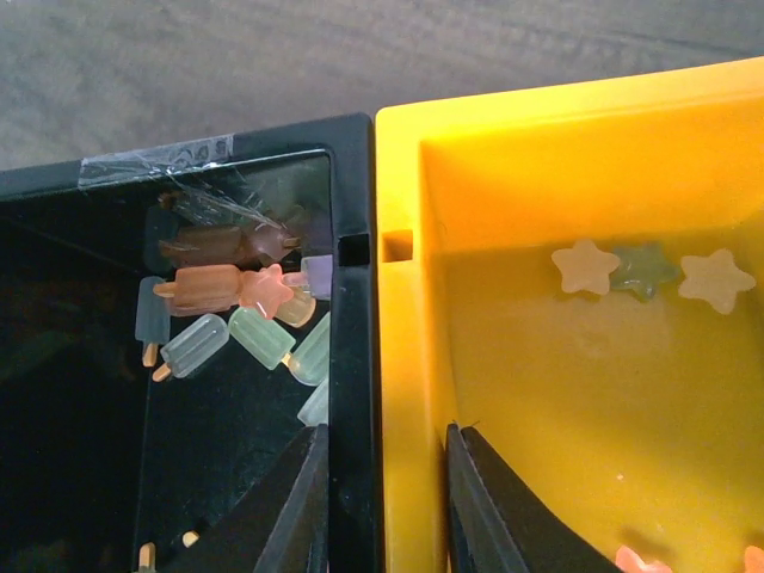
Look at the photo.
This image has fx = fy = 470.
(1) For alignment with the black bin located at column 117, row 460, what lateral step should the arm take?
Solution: Approximately 95 mm left.
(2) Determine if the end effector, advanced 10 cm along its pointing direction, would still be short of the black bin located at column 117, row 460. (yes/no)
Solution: No
